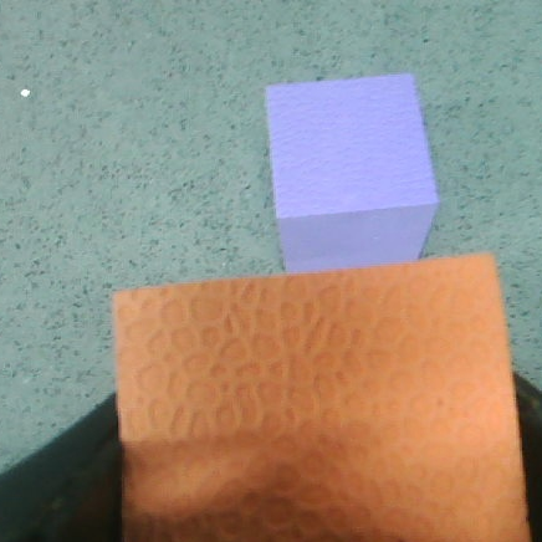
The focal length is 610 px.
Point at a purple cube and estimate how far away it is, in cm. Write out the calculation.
Location: (354, 189)
Edges: (274, 179), (430, 165)
Span in the image = √((430 − 274)² + (179 − 165)²) = 157 px
Actual span ≈ 5.9 cm
Depth = focal length × actual span / span in the image = 610 × 5.9 / 157 = 22.9 cm
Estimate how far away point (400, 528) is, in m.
0.088
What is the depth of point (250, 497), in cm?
8.8
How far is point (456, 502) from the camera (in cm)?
8.9
